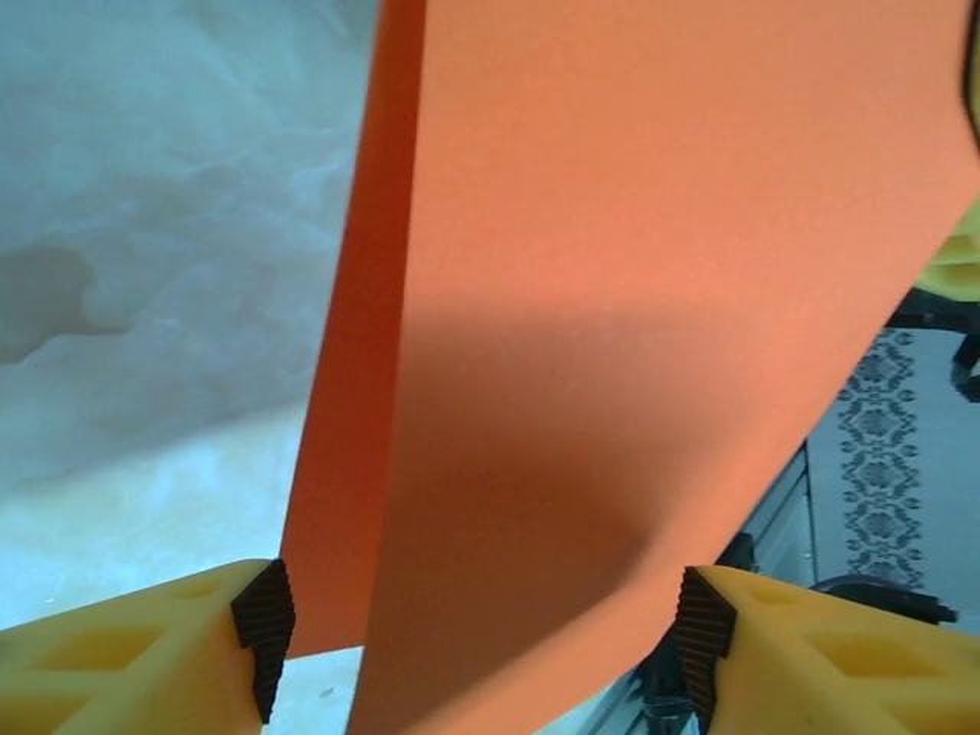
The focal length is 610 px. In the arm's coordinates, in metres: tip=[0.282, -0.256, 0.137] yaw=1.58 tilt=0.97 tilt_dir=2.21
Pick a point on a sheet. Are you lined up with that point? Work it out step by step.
Sheet: pixel (643, 230)
Where the gripper would land if it went straight down: (485, 592)
Offset right in the image ~ -0.006 m, after correcting for the viewing angle (in raw pixels, the point is right of the landing spot)
Offset up in the image ~ 0.050 m
Image right, in the arm's axes = (cos(yaw), sin(yaw)) = (cos(1.58), sin(1.58)) = (-0.009, 1.000)
Image up, in the arm's axes = (-sin(yaw), cos(yaw)) = (-1.000, -0.009)
Move = offset right * image right + offset up * image up = -0.006 * (-0.009, 1.000) + 0.050 * (-1.000, -0.009) = (-0.050, -0.006) m
New position = tip + move = (0.282, -0.256) + (-0.050, -0.006) = (0.232, -0.262) m
Length of the move = sqrt((-0.050)**2 + (-0.006)**2) = 0.050 m
Lined up (within 0.02 m)? 0.050 >= 0.02, so no
